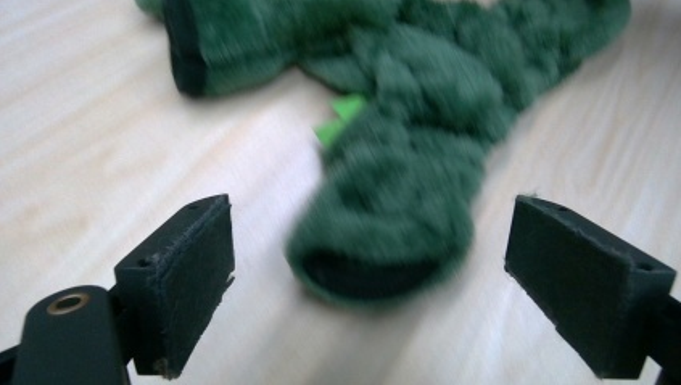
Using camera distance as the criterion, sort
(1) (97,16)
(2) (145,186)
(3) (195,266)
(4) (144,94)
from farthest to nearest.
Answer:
1. (1) (97,16)
2. (4) (144,94)
3. (2) (145,186)
4. (3) (195,266)

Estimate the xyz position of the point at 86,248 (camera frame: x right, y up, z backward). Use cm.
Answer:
(-10.3, -2.3, -14.0)

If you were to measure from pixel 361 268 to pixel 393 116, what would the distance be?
68 millimetres

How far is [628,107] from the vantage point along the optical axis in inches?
7.61

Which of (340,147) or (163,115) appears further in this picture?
(163,115)

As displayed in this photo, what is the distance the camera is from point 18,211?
145 mm

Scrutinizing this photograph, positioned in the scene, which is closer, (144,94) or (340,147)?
(340,147)

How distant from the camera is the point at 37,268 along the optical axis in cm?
13.5

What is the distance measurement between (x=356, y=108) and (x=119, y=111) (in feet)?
0.386

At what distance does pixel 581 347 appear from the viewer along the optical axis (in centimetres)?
6.4

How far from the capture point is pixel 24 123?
16.6 centimetres

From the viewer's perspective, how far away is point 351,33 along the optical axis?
0.171m

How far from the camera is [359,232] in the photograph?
0.392ft

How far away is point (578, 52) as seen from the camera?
7.53 inches

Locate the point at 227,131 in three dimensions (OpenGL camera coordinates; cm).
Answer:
(-5.5, 3.0, -17.1)

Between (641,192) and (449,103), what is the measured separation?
0.348ft

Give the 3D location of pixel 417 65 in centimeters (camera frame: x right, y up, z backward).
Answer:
(3.5, 5.7, -15.7)

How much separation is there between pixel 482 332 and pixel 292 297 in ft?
0.243

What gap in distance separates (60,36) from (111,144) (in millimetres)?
89

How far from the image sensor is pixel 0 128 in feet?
0.539

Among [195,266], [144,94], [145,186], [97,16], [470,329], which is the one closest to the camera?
[195,266]

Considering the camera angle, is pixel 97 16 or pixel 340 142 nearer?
pixel 340 142

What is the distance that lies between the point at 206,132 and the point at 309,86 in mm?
59
